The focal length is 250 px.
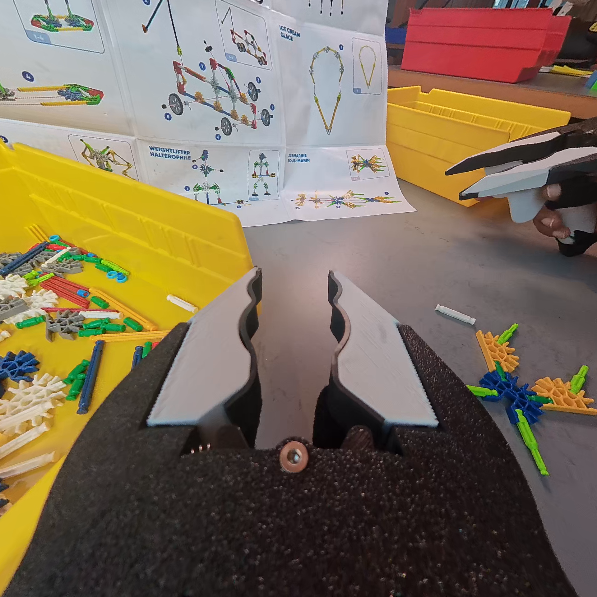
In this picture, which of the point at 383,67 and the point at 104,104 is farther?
the point at 383,67

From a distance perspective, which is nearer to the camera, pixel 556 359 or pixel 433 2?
pixel 556 359

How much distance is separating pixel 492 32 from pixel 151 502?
2.731 feet

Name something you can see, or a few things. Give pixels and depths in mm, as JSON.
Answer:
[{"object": "white rod", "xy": [455, 314], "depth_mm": 232}]

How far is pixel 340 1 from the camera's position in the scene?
33.5 cm

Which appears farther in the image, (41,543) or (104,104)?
(104,104)

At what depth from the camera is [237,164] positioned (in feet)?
1.145

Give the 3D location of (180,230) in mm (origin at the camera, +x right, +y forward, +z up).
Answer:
(-84, 179, 49)

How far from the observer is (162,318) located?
220mm

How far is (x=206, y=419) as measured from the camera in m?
0.063

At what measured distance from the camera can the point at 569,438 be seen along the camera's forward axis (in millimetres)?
167

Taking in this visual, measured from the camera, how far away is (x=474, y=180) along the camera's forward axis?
1.166 feet

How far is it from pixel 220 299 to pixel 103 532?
0.248 ft

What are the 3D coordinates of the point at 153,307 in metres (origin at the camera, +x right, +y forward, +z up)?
(-0.132, 0.228, -0.008)

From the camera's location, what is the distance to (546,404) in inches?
6.90

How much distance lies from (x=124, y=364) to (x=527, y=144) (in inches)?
17.25

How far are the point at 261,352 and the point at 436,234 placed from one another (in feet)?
0.928

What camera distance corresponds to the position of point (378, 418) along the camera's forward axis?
0.209ft
